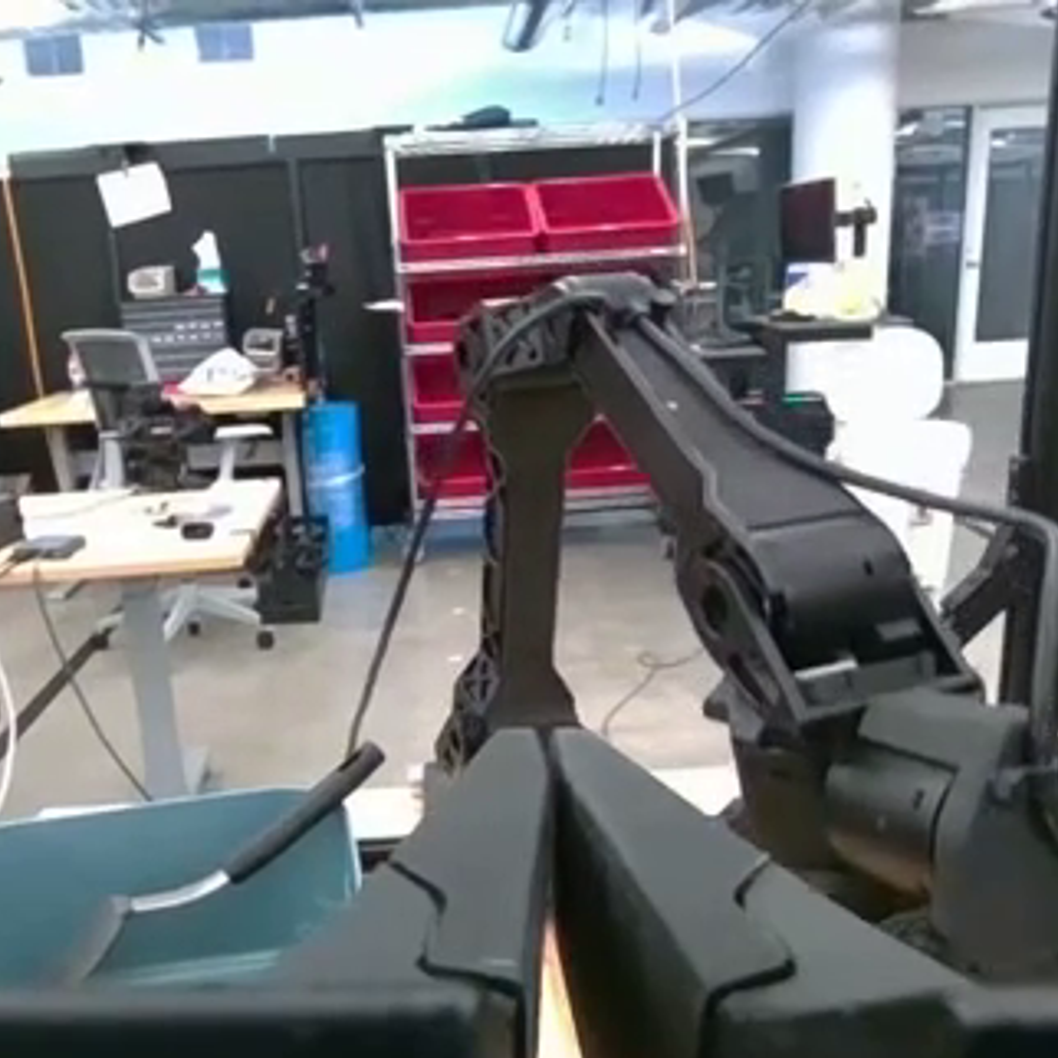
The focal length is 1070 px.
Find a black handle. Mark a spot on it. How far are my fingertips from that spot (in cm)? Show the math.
Where the fingertips would meet: at (547, 787), depth ≈ 11.0 cm
Black handle: at (326, 793), depth ≈ 65.4 cm
Ahead = object depth - fingertip depth = 65.4 - 11.0 = 54.4 cm
Right of the fingertips ≈ -8.5 cm
Down from the fingertips ≈ 9.9 cm
Straight-line distance = √(ahead² + right² + down²) = √(54.4² + (-8.5)² + 9.9²) = 55.9 cm
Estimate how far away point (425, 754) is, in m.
2.920
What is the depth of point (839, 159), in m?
4.830
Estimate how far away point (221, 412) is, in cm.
367.3
